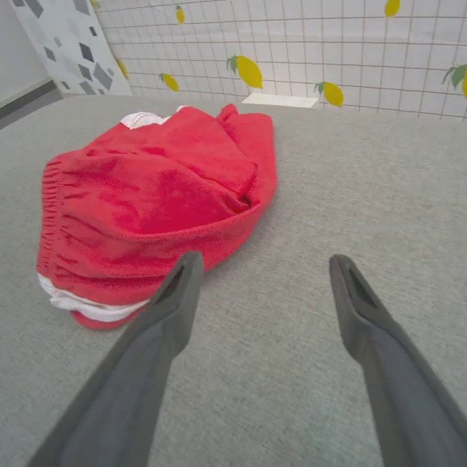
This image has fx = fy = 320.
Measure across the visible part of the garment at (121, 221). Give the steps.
Real size ≈ 21.1 cm
Edge pixels: (37, 269), (272, 138)
Size in the image = √((272 - 37)² + (269 - 138)²) = 269 px
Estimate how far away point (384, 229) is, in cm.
21.5
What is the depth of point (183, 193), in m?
0.21
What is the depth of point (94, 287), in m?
0.20
